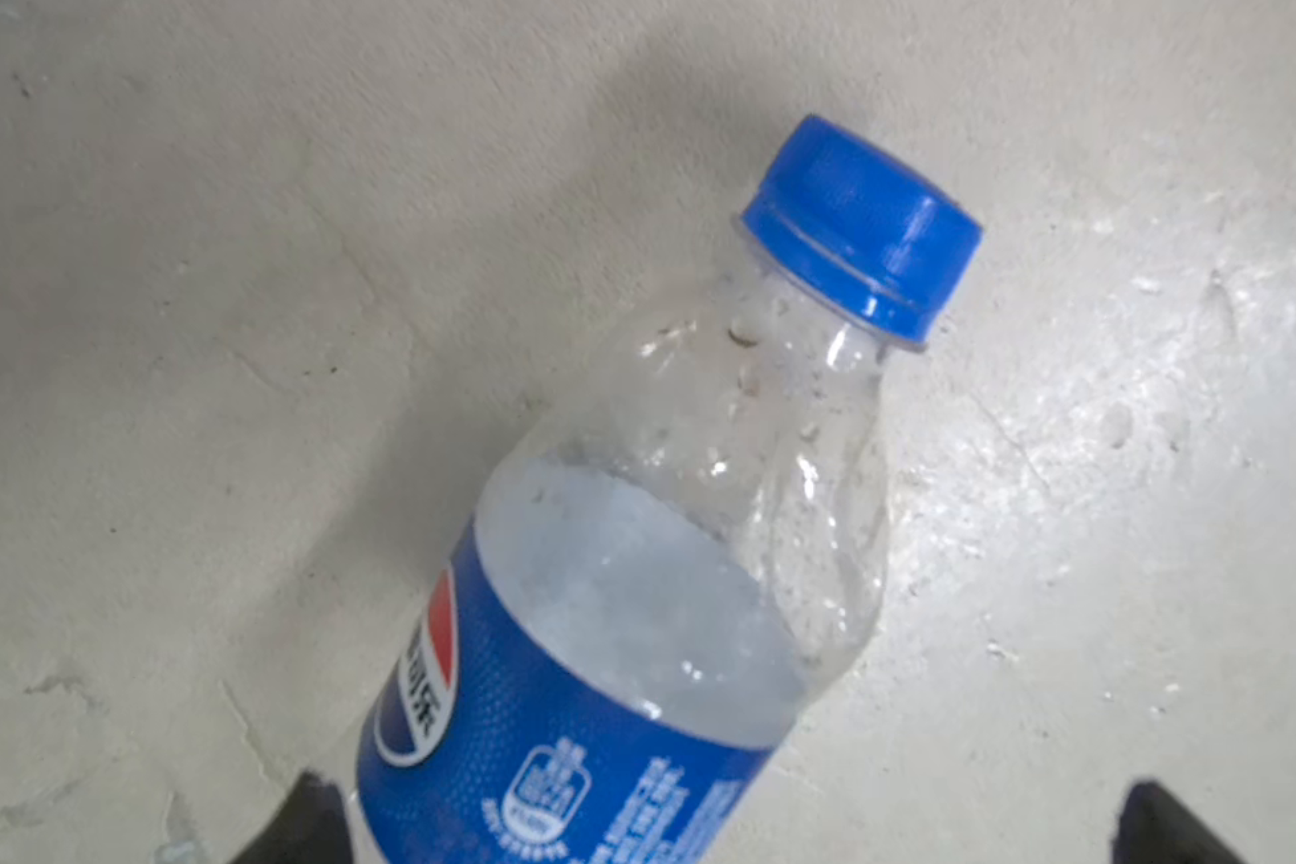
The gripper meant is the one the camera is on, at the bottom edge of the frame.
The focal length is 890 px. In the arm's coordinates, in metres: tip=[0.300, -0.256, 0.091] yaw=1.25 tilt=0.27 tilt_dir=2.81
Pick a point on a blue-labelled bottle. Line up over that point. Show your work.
Blue-labelled bottle: pixel (661, 592)
Going straight down, the gripper lands at: (721, 705)
Offset right in the image ≈ -0.008 m
Offset up in the image ≈ 0.014 m
Image right, in the arm's axes = (cos(yaw), sin(yaw)) = (cos(1.25), sin(1.25)) = (0.315, 0.949)
Image up, in the arm's axes = (-sin(yaw), cos(yaw)) = (-0.949, 0.315)
Move = offset right × image right + offset up × image up = -0.008 × (0.315, 0.949) + 0.014 × (-0.949, 0.315) = (-0.016, -0.003) m
New position = tip + move = (0.300, -0.256) + (-0.016, -0.003) = (0.284, -0.259) m
Length of the move = √((-0.016)² + (-0.003)²) = 0.016 m
Lined up before moving (within 0.02 m)? 0.016 < 0.02, so yes
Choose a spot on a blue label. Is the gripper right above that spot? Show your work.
Blue label: pixel (545, 808)
Going straight down, the gripper lands at: (721, 705)
Offset right in the image ≈ -0.023 m
Offset up in the image ≈ -0.014 m
Image right, in the arm's axes = (cos(yaw), sin(yaw)) = (cos(1.25), sin(1.25)) = (0.315, 0.949)
Image up, in the arm's axes = (-sin(yaw), cos(yaw)) = (-0.949, 0.315)
Move = offset right × image right + offset up × image up = -0.023 × (0.315, 0.949) + (-0.014) × (-0.949, 0.315) = (0.006, -0.026) m
New position = tip + move = (0.300, -0.256) + (0.006, -0.026) = (0.306, -0.282) m
Length of the move = √(0.006² + (-0.026)²) = 0.027 m
Lined up (within 0.02 m)? 0.027 ≥ 0.02, so no
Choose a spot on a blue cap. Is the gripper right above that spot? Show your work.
Blue cap: pixel (845, 216)
Going straight down, the gripper lands at: (721, 705)
Offset right in the image ≈ 0.016 m
Offset up in the image ≈ 0.057 m
Image right, in the arm's axes = (cos(yaw), sin(yaw)) = (cos(1.25), sin(1.25)) = (0.315, 0.949)
Image up, in the arm's axes = (-sin(yaw), cos(yaw)) = (-0.949, 0.315)
Move = offset right × image right + offset up × image up = 0.016 × (0.315, 0.949) + 0.057 × (-0.949, 0.315) = (-0.049, 0.033) m
New position = tip + move = (0.300, -0.256) + (-0.049, 0.033) = (0.251, -0.223) m
Length of the move = √((-0.049)² + 0.033²) = 0.059 m
Lined up (within 0.02 m)? 0.059 ≥ 0.02, so no
